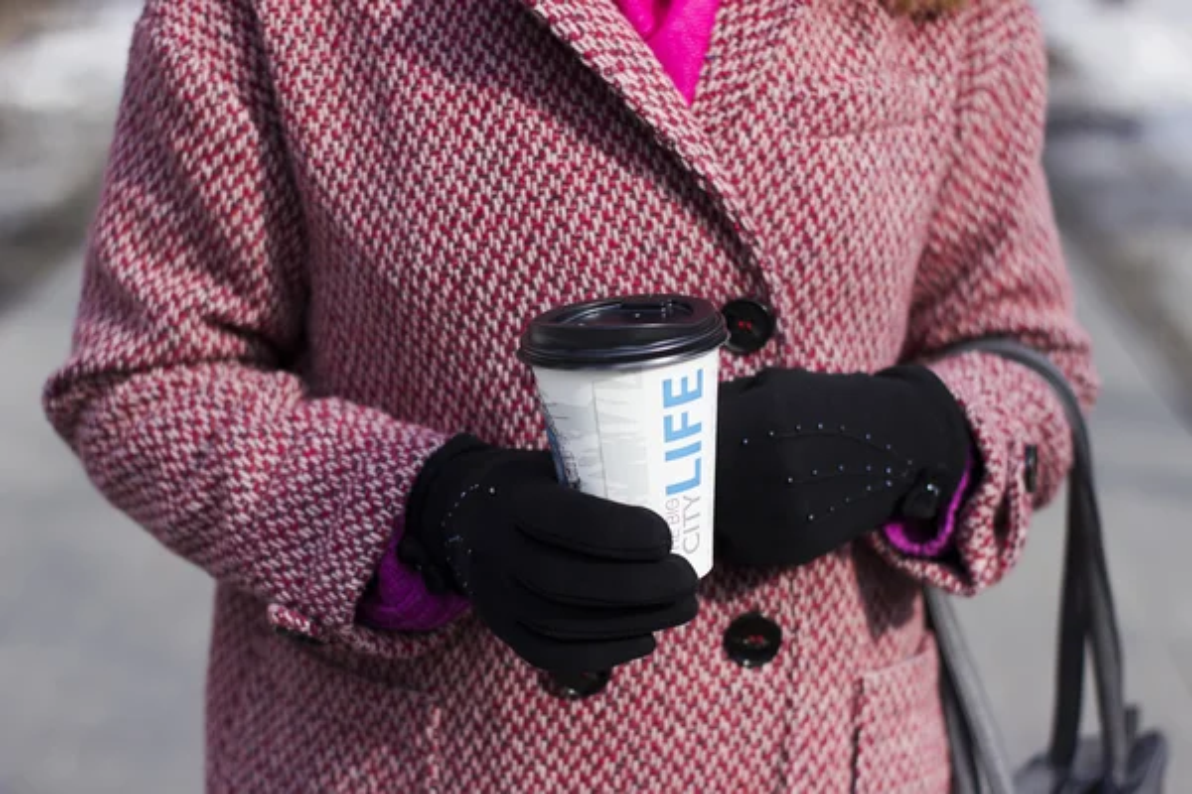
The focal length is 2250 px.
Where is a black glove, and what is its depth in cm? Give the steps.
Position in the image: (545, 558)
Edges: (414, 487), (672, 626)
Size in the image = √((672 - 414)² + (626 - 487)²) = 293 px
Physical size ≈ 12.8 cm
Distance from the camera = focal length × physical size / size in the image = 2250 × 12.8 / 293 = 98.3 cm
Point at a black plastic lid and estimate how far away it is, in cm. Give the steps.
Position in the image: (622, 332)
Edges: (521, 342), (724, 322)
Size in the image = √((724 - 521)² + (342 - 322)²) = 204 px
Physical size ≈ 8.4 cm
Distance from the camera = focal length × physical size / size in the image = 2250 × 8.4 / 204 = 92.6 cm
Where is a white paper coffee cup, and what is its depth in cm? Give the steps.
Position in the image: (636, 405)
Edges: (595, 302), (702, 576)
Size in the image = √((702 - 595)² + (576 - 302)²) = 294 px
Physical size ≈ 12.3 cm
Distance from the camera = focal length × physical size / size in the image = 2250 × 12.3 / 294 = 94.1 cm
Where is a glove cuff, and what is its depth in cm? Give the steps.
Position in the image: (434, 513)
Edges: (428, 588), (455, 435)
Size in the image = √((455 - 428)² + (588 - 435)²) = 155 px
Physical size ≈ 7.3 cm
Distance from the camera = focal length × physical size / size in the image = 2250 × 7.3 / 155 = 106.0 cm
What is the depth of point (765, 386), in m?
1.07
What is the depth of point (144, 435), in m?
1.12
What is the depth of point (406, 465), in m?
1.08
